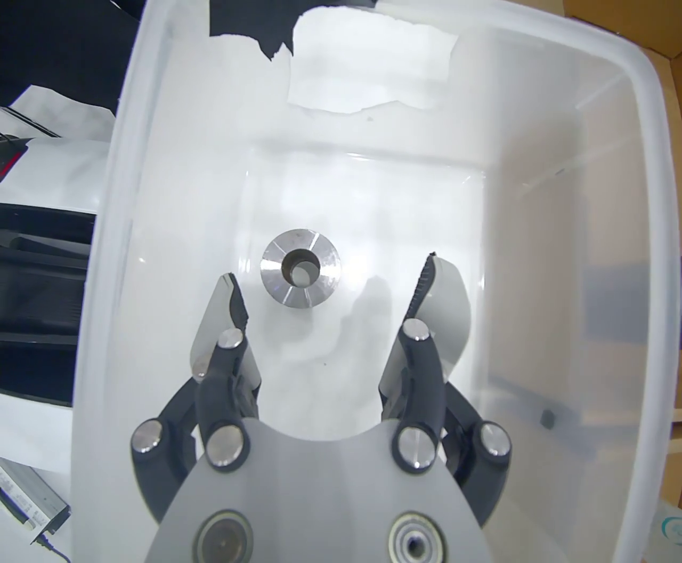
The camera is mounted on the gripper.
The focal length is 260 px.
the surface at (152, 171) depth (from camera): 9.4 cm.
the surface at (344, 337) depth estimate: 16.8 cm.
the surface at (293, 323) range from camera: 16.7 cm.
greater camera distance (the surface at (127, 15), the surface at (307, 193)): The surface at (127, 15).
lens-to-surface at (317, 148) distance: 17.4 cm.
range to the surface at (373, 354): 16.7 cm.
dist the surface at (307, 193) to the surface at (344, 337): 10.0 cm.
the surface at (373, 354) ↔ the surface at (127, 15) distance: 56.8 cm.
